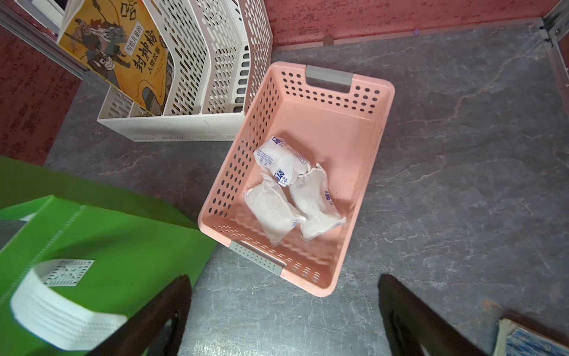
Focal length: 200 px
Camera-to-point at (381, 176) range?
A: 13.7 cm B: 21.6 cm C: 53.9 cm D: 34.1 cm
D
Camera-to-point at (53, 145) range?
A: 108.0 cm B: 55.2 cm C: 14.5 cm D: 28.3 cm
B
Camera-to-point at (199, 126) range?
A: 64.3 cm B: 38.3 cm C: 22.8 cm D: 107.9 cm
B
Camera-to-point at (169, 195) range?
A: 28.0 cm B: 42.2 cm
B
